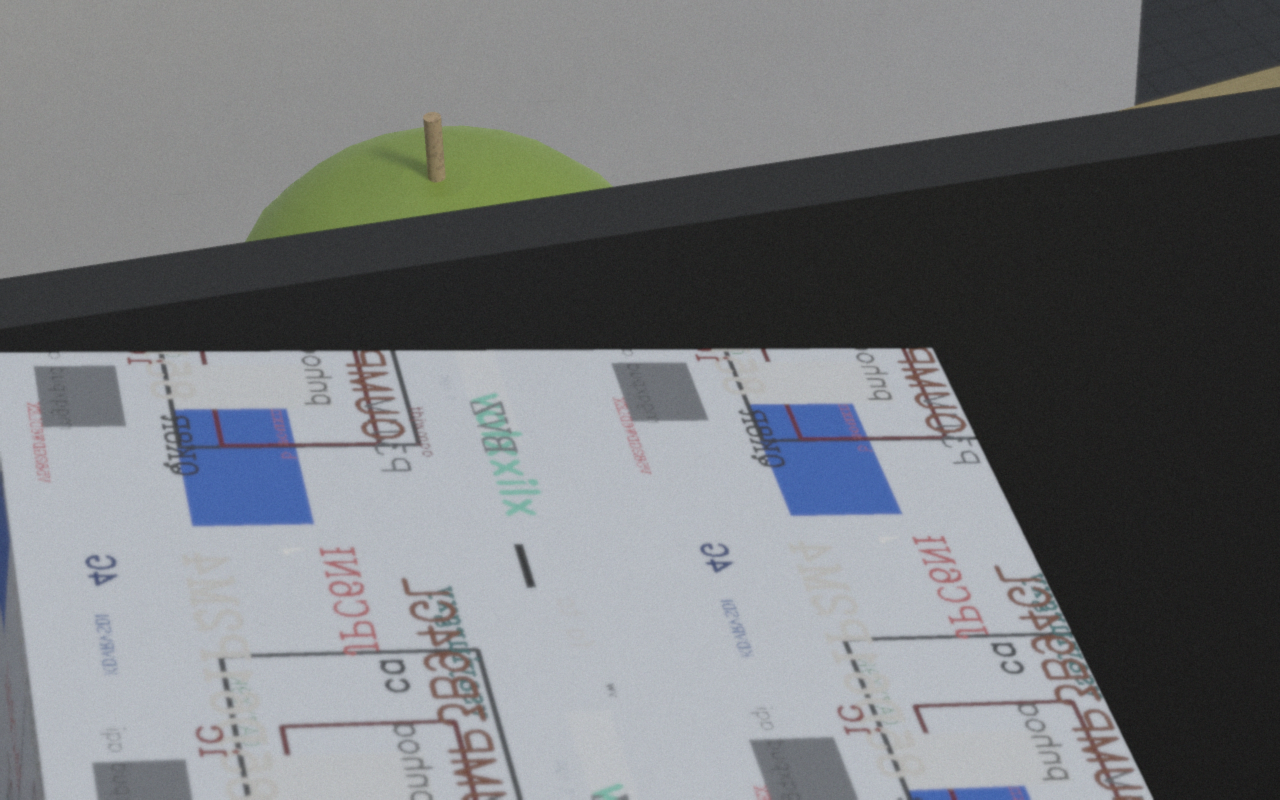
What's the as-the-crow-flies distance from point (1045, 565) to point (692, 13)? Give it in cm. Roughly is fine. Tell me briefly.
Approximately 25 centimeters.
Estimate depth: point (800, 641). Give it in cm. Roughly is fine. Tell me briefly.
About 31 centimeters from the camera.
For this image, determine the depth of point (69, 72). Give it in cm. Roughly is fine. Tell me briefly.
I'd say 62 centimeters.
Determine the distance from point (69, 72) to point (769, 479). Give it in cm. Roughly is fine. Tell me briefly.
They're about 32 centimeters apart.
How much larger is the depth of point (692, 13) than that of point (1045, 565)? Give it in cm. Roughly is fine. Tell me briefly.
By about 23 centimeters.
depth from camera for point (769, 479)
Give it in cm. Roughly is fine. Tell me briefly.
About 33 centimeters from the camera.
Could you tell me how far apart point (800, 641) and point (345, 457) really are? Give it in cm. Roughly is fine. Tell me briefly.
Straight line: 5 centimeters.
